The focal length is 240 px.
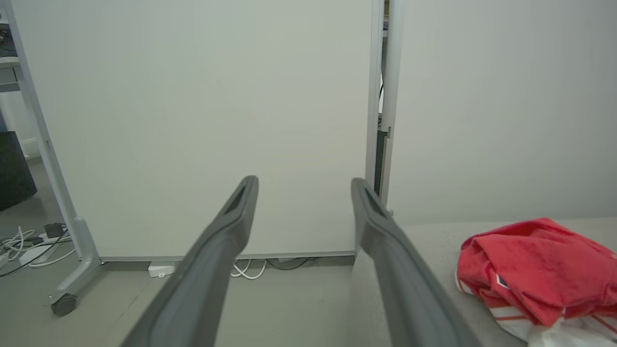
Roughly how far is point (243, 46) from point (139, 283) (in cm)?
86.4

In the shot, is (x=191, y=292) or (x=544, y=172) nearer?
(x=191, y=292)

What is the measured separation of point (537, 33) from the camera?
572mm

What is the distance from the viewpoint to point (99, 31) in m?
0.597

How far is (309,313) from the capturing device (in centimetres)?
69.3

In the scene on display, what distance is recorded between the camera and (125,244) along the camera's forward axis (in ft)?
2.694

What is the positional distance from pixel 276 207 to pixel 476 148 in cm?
63.7

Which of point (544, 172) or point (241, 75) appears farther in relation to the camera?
point (544, 172)

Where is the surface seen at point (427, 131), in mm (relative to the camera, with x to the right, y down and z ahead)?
(352, -121, 674)

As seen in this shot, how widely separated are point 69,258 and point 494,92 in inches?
66.06

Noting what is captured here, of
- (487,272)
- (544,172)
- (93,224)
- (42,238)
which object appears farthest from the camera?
(42,238)

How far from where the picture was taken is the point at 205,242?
7.3 centimetres

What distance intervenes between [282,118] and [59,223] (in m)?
1.284

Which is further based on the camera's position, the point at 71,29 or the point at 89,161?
the point at 89,161

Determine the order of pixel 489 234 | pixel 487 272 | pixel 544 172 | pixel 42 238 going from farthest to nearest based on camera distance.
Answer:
pixel 42 238 > pixel 544 172 > pixel 489 234 > pixel 487 272

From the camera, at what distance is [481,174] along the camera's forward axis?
716 millimetres

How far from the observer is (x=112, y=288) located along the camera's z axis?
0.799 meters

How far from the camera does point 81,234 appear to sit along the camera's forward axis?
794mm

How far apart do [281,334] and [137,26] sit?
0.905 m

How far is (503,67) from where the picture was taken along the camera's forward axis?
0.606 meters

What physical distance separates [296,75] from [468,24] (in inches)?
18.02

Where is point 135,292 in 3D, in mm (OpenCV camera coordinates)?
(-575, 404, 778)

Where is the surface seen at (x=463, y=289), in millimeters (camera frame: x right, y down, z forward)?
(200, 147, 291)
